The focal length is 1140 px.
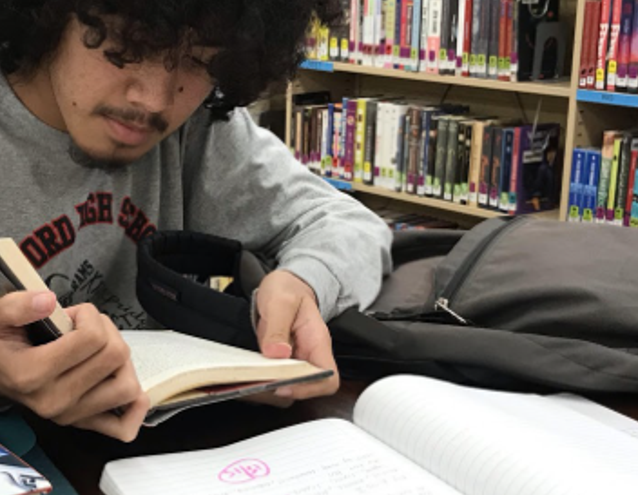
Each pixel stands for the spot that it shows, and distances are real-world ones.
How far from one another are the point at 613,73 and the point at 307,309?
192 centimetres

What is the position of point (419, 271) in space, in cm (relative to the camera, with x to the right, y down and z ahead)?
(12, 3, 139)

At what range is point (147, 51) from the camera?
1117 millimetres

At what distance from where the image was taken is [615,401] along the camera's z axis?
1.07 meters

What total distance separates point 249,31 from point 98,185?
29 cm

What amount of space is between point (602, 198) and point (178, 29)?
6.40ft

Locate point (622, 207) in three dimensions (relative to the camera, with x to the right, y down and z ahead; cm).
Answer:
(74, -10, 284)

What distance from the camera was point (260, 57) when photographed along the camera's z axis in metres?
1.21

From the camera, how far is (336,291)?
123 cm

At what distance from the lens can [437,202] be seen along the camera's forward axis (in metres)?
3.24

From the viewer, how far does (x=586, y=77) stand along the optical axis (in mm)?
2856

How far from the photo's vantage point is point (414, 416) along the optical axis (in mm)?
896

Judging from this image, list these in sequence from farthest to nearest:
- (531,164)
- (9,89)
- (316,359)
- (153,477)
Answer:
1. (531,164)
2. (9,89)
3. (316,359)
4. (153,477)

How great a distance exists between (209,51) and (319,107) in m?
2.38

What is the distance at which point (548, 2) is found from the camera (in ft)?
9.88

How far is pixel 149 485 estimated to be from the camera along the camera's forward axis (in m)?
0.80

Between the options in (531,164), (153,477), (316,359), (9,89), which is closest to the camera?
(153,477)

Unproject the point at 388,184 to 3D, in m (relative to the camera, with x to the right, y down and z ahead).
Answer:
(0.20, -0.18, 3.37)

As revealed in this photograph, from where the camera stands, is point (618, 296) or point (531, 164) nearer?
point (618, 296)

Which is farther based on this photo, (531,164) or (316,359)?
(531,164)

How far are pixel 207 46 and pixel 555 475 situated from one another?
1.90ft

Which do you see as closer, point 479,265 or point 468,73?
point 479,265

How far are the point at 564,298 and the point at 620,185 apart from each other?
5.89ft
